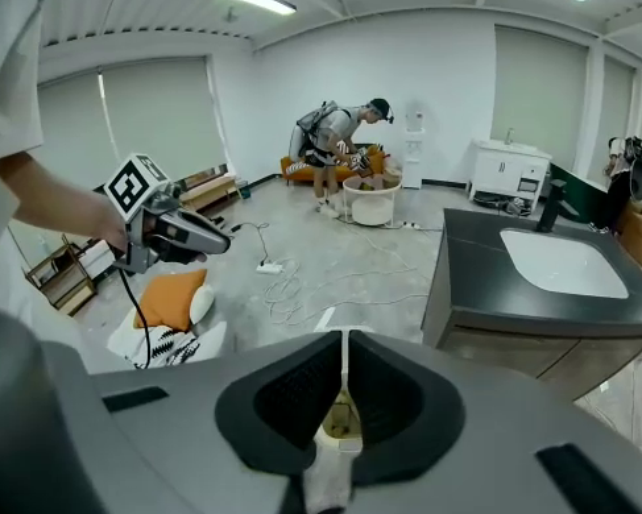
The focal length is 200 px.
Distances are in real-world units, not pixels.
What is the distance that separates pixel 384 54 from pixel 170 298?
373.0cm

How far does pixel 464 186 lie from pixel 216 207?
4.100 meters

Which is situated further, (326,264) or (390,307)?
(326,264)

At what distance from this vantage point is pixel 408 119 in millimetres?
2231

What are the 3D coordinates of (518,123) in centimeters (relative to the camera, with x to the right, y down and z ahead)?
(269.3, -182.3, 158.3)

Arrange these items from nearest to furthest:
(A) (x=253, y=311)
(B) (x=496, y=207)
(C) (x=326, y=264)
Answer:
1. (A) (x=253, y=311)
2. (C) (x=326, y=264)
3. (B) (x=496, y=207)

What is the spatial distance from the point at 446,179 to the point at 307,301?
281.1 cm

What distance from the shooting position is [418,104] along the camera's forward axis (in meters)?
2.177

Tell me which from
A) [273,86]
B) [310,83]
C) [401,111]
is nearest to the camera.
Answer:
[401,111]

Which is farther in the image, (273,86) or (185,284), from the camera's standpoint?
(273,86)

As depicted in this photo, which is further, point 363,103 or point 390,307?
point 363,103

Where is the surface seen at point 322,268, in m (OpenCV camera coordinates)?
(0.010, 0.093, 1.650)

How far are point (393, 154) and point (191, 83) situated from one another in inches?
143.59

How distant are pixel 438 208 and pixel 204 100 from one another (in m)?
4.156

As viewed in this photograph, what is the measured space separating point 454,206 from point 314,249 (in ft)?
6.091

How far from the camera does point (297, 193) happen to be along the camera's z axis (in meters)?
3.199

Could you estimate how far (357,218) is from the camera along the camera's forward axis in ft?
6.700

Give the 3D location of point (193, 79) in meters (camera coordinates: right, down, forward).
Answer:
(-2.280, -2.868, 2.367)

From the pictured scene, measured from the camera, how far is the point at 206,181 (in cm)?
331.9

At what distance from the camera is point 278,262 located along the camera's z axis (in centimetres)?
178.9

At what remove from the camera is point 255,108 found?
3.383 metres

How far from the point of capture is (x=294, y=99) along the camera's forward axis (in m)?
3.067

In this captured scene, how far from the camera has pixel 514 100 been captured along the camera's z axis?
1440 mm
